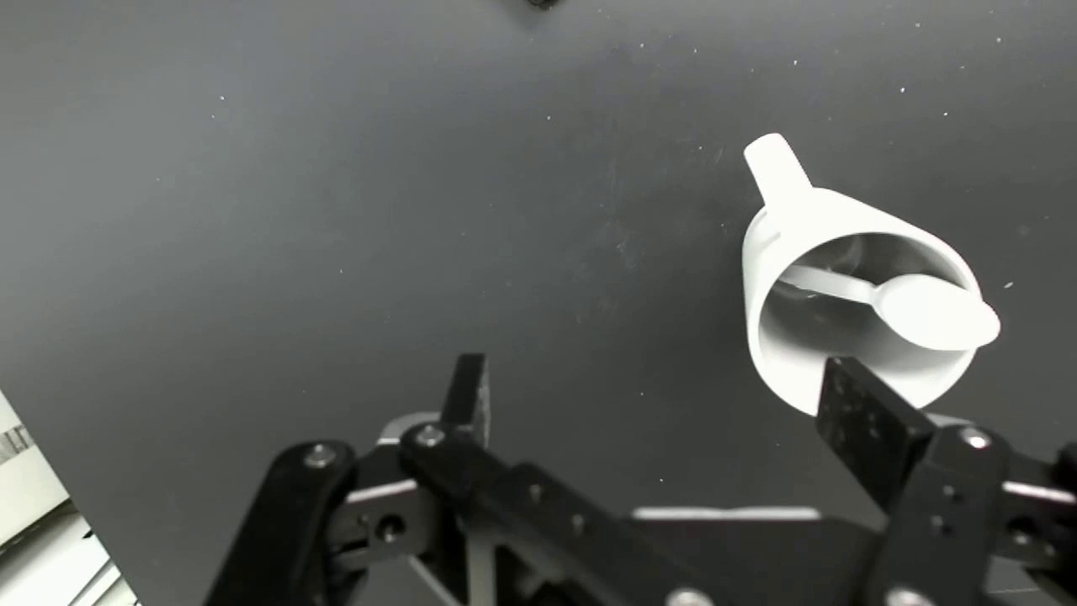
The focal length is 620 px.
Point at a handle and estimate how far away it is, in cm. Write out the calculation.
Position in the image: (776, 167)
Edge pixels: (759, 138), (797, 214)
Size in the image = √((797 - 759)² + (214 - 138)²) = 85 px
Physical size ≈ 3.6 cm
Distance = focal length × physical size / size in the image = 620 × 3.6 / 85 = 26.3 cm
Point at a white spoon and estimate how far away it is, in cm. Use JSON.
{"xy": [932, 312], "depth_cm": 24.9}
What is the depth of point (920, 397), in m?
0.25
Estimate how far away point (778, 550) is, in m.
0.09
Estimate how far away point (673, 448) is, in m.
0.43
